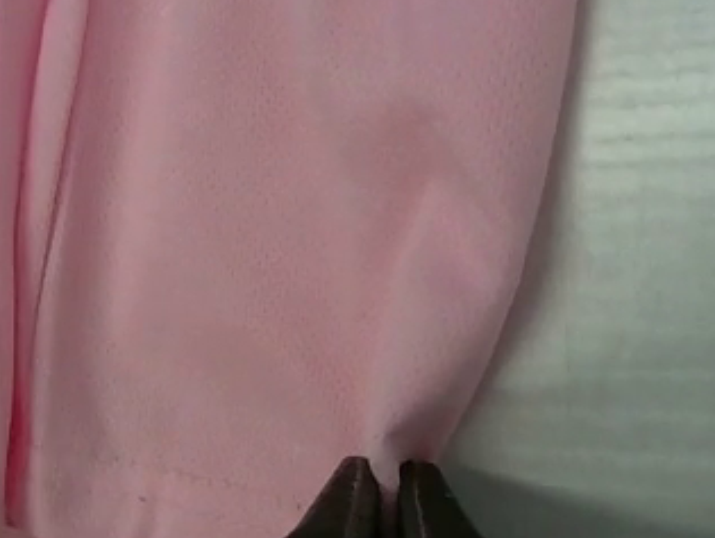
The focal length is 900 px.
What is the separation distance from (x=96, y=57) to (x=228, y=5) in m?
0.036

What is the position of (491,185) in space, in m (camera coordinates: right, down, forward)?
(0.020, -0.013, 0.137)

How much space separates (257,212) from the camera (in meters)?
0.162

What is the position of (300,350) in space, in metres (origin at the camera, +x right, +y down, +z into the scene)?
(-0.010, 0.015, 0.158)

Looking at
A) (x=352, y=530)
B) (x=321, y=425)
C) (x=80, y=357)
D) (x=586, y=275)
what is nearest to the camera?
(x=352, y=530)

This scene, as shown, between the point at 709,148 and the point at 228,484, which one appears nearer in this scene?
the point at 709,148

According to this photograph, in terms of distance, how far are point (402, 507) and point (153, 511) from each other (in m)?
0.072

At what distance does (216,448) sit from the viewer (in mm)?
168

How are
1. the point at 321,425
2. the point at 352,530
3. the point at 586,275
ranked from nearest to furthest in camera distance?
the point at 352,530, the point at 586,275, the point at 321,425

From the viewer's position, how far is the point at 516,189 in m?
0.136

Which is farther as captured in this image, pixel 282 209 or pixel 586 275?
pixel 282 209

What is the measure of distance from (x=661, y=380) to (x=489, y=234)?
1.33 inches

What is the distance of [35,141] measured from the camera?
0.635 feet

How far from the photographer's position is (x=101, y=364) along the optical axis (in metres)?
0.182

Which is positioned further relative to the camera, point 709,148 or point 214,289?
point 214,289

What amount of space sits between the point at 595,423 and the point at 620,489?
0.035ft

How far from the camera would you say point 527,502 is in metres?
0.139

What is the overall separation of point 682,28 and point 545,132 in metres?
0.023

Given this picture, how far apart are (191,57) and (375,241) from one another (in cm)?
5.1

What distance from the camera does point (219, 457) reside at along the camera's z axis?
167mm

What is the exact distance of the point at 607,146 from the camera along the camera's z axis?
0.132 m

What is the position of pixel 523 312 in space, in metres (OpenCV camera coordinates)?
(0.026, 0.007, 0.140)

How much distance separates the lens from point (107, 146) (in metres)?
0.184
